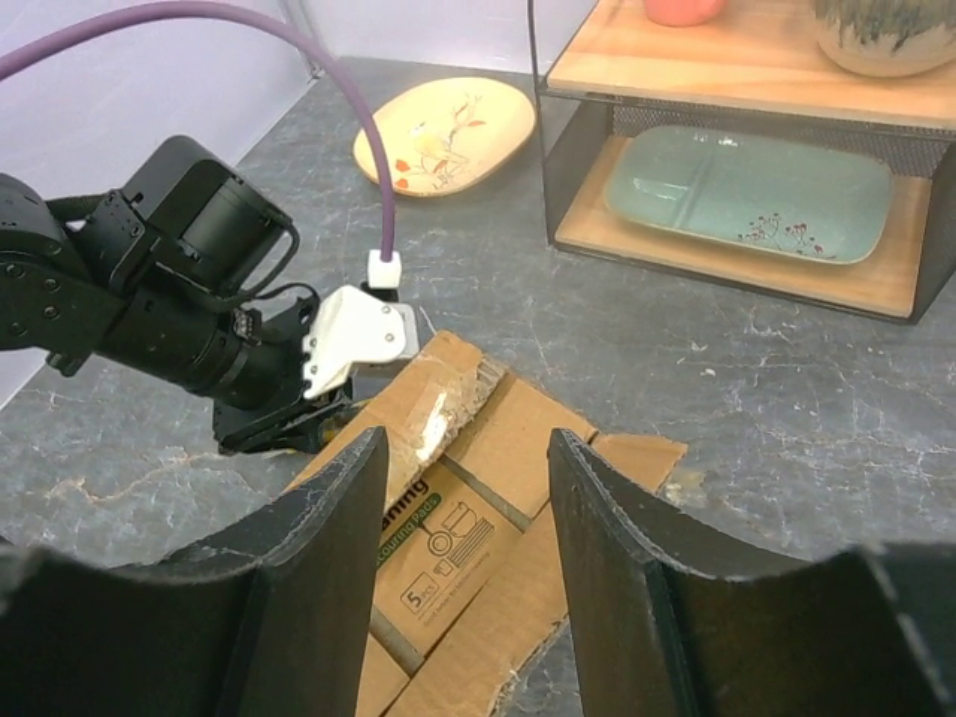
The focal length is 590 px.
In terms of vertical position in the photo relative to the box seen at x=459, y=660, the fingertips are further up.
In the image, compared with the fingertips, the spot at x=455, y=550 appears lower.
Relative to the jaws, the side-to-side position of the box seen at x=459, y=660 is 0.5 cm to the left.
